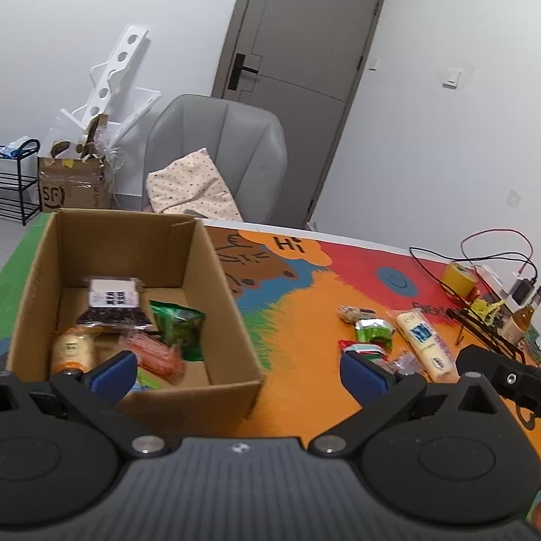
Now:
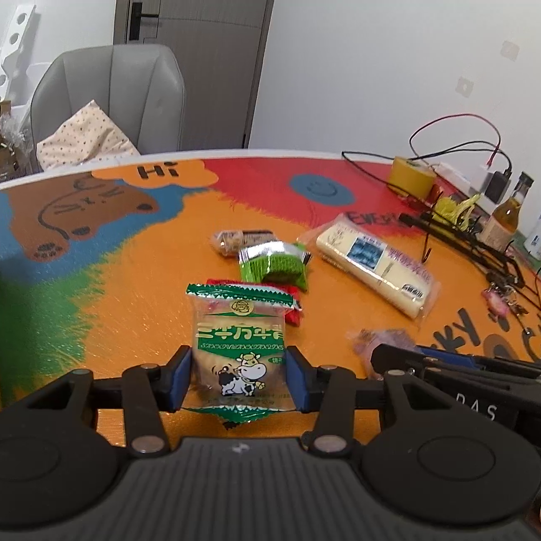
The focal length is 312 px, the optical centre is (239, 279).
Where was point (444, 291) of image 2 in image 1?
hidden
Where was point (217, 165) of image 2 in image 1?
[329, 248]
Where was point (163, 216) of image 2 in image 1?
[302, 284]
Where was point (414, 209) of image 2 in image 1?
[456, 305]
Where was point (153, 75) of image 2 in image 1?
[261, 140]
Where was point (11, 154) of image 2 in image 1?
[100, 166]
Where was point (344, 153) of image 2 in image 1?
[411, 249]
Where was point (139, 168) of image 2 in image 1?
[274, 238]
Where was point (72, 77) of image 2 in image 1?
[189, 121]
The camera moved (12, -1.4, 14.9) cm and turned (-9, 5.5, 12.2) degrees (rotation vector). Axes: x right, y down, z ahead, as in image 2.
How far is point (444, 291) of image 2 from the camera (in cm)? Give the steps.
In image 1: hidden, so can't triangulate
Estimated depth ≈ 28.8 cm
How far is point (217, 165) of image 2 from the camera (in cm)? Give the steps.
In image 1: (329, 248)
Lens distortion: too large to triangulate
Estimated depth ≈ 41.9 cm
